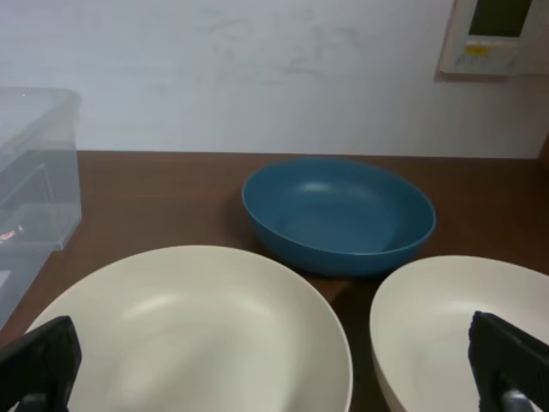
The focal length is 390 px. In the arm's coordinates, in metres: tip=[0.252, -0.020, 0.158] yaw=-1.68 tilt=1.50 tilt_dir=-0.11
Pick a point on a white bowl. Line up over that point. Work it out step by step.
White bowl: at (211, 333)
Going straight down, the gripper lands: below the image
Error right in the image ≈ -0.035 m
Error up in the image ≈ 0.151 m
Image right, in the arm's axes = (cos(yaw), sin(yaw)) = (cos(-1.68), sin(-1.68)) = (-0.109, -0.994)
Image up, in the arm's axes = (-sin(yaw), cos(yaw)) = (0.994, -0.109)
Move = error right × image right + error up × image up = -0.035 × (-0.109, -0.994) + 0.151 × (0.994, -0.109) = (0.154, 0.018) m
Goal = tip + move = (0.252, -0.020) + (0.154, 0.018) = (0.406, -0.002) m
Length of the move = √(0.154² + 0.018²) = 0.155 m
Lined up before the move (within 0.02 m)? 0.155 ≥ 0.02, so no
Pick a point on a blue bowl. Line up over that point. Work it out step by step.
Blue bowl: at (343, 218)
Going straight down, the gripper lands: below the image
Error right in the image ≈ 0.102 m
Error up in the image ≈ 0.330 m
Image right, in the arm's axes = (cos(yaw), sin(yaw)) = (cos(-1.68), sin(-1.68)) = (-0.109, -0.994)
Image up, in the arm's axes = (-sin(yaw), cos(yaw)) = (0.994, -0.109)
Move = error right × image right + error up × image up = 0.102 × (-0.109, -0.994) + 0.330 × (0.994, -0.109) = (0.317, -0.137) m
Goal = tip + move = (0.252, -0.020) + (0.317, -0.137) = (0.569, -0.157) m
Length of the move = √(0.317² + (-0.137)²) = 0.345 m
Lined up before the move (within 0.02 m)? 0.345 ≥ 0.02, so no
